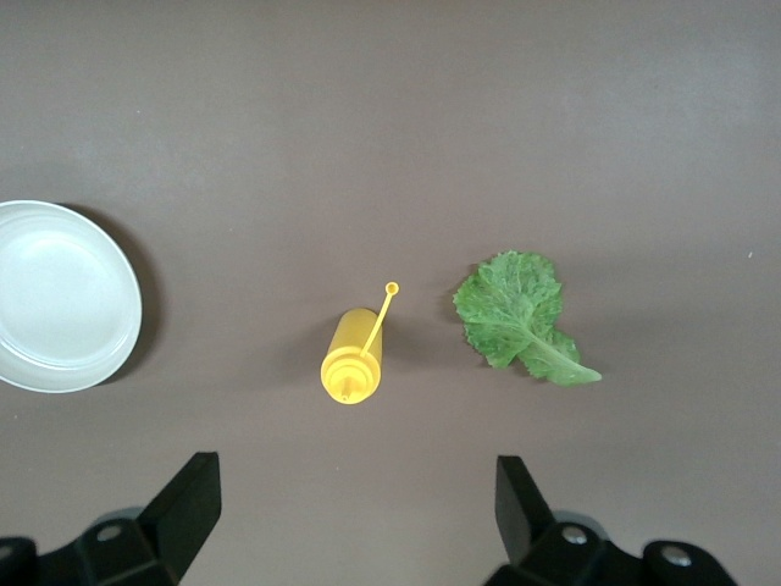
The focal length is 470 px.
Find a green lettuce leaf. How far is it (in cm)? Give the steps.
Pixel: (519, 311)
Edge pixels: (491, 259), (543, 379)
Apparent size = sqrt((543 - 491)^2 + (379 - 259)^2) = 131 px
True size: about 14.0 cm
Distance from the camera = focal length * true size / apparent size = 470 * 14.0 / 131 = 50.2 cm
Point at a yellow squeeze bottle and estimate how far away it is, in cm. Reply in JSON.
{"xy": [352, 357], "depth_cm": 36.8}
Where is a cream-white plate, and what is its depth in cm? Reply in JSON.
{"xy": [61, 297], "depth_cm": 49.2}
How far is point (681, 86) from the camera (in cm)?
46.7
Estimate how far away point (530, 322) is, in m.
0.49
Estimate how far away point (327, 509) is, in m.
0.56
